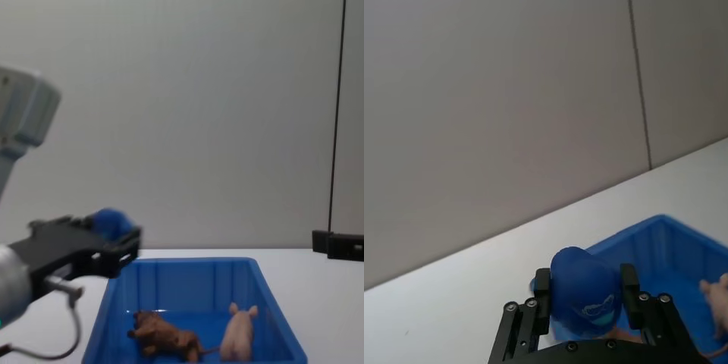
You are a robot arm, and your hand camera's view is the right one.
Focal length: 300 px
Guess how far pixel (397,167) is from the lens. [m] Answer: 0.443
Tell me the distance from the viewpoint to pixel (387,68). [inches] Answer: 16.3
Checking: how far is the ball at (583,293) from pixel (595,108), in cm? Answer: 43.2
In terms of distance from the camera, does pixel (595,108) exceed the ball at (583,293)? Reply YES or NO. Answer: YES
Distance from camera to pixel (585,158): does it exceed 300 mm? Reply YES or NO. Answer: YES
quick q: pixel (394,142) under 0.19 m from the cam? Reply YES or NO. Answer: NO
